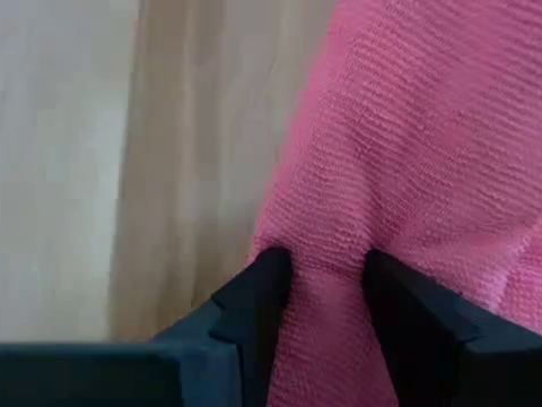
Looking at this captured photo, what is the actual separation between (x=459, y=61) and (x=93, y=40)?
0.087 metres

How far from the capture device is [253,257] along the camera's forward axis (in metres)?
0.090

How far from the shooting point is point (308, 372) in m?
0.095

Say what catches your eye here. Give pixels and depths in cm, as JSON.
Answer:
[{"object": "microfiber cloth", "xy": [437, 170], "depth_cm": 8.9}]

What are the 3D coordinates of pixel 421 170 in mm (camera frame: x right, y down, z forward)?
(38, -8, 90)

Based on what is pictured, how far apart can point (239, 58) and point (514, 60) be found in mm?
65

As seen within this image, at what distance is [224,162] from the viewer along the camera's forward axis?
0.087 m

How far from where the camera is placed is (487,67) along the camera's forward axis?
84 millimetres

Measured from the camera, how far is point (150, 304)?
0.278ft

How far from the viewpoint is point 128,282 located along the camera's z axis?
0.278 feet

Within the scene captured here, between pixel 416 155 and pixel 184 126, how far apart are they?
0.057 meters

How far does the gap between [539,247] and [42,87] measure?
0.128 meters

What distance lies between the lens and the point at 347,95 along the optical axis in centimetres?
8.8

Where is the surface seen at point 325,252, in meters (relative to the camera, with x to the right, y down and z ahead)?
(0.014, 0.013, 0.093)

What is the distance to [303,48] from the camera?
9.1 cm
